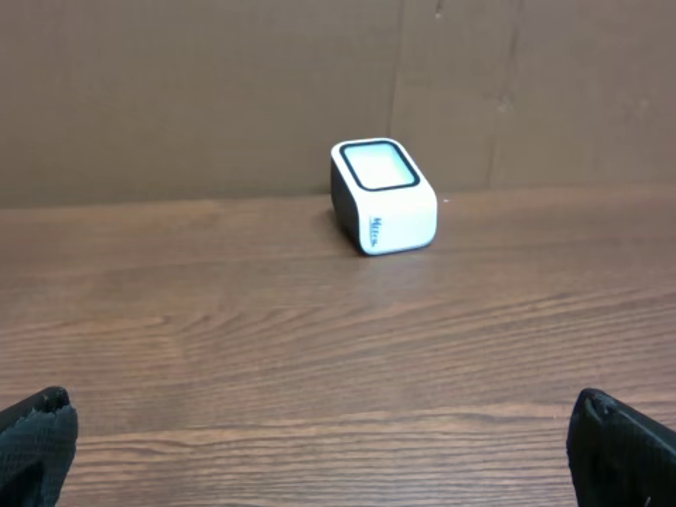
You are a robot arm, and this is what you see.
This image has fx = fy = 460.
Seen from the camera, the cardboard wall located at (134,97) lies at a depth of 54.4 cm.
Along the camera's viewing axis, the spot at pixel (40,190) is 58.3 cm out.
The spot at pixel (478,202) sits 61.5 cm from the camera.
The distance between the lens and the spot at pixel (80,396) is 30.9 cm.
Comparing the spot at pixel (278,424) and the spot at pixel (511,42), the more distant object is the spot at pixel (511,42).
Relative to the camera, the spot at pixel (302,82) sits at a depth of 56.2 cm.
